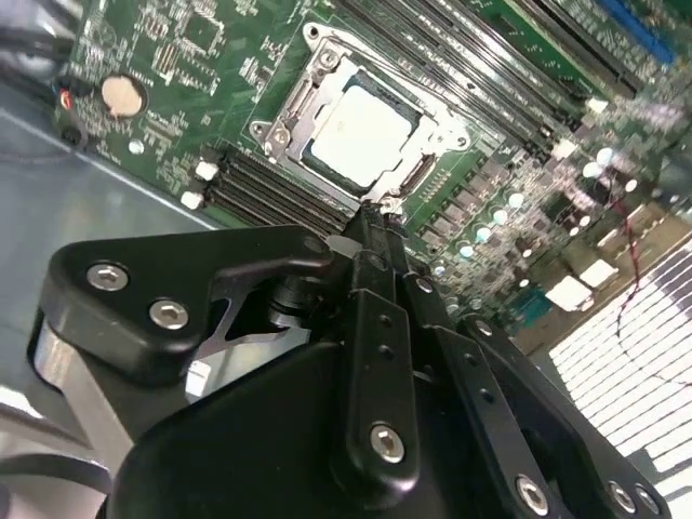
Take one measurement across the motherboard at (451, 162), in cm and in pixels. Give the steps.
Actual span ≈ 30.7 cm
Edge pixels: (112, 162), (663, 162)
Apparent span = 663 - 112 = 551 px
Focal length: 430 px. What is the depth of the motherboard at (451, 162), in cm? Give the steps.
Depth = focal length × actual span / apparent span = 430 × 30.7 / 551 = 24.0 cm
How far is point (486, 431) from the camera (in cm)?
7.2
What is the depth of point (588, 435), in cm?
8.9
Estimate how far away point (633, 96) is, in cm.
20.7
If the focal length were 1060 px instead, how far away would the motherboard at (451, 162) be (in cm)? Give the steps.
Depth = focal length × actual span / apparent span = 1060 × 30.7 / 551 = 59.1 cm
